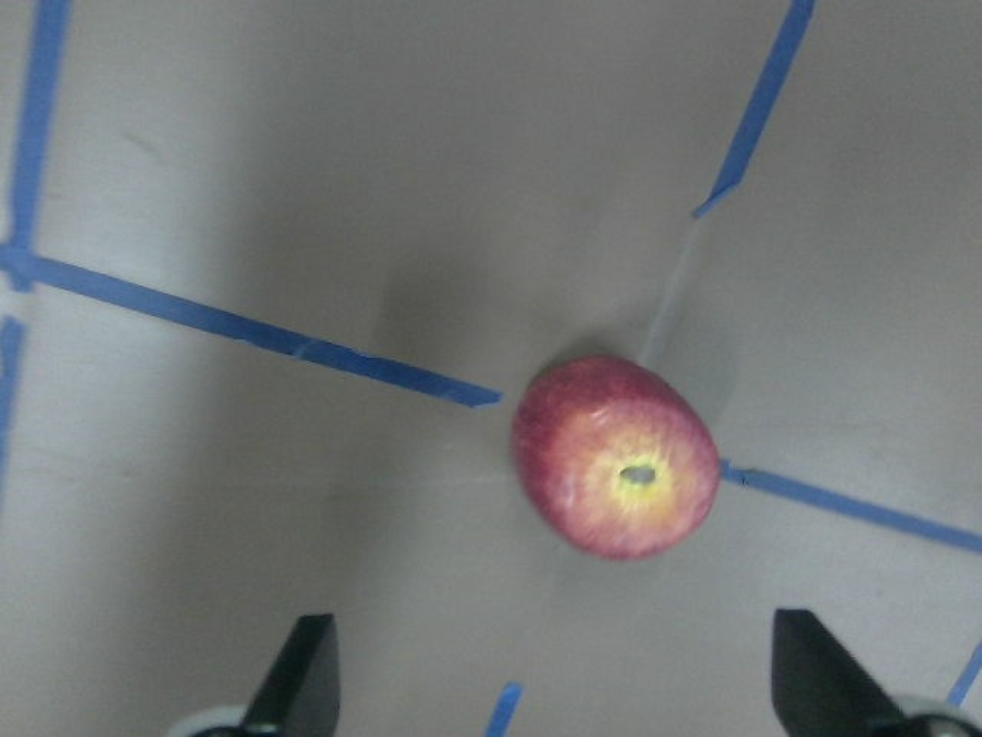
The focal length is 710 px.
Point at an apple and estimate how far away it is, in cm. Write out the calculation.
Pixel: (616, 456)
Edge pixels: (534, 380), (688, 534)
Size in the image = √((688 - 534)² + (534 - 380)²) = 218 px
Actual size ≈ 7.8 cm
Distance = focal length · actual size / size in the image = 710 · 7.8 / 218 = 25.4 cm
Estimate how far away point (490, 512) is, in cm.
28.5
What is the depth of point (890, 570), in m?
0.32
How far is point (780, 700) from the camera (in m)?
0.14
